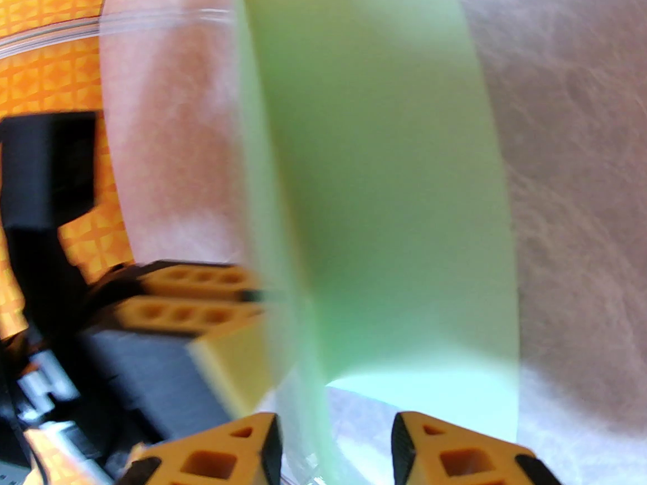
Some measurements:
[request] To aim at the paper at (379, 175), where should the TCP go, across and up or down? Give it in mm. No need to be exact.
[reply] right by 14; up by 47
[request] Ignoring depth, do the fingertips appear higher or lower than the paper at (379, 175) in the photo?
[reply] lower
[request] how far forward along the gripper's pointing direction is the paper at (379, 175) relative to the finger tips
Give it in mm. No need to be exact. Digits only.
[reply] 55
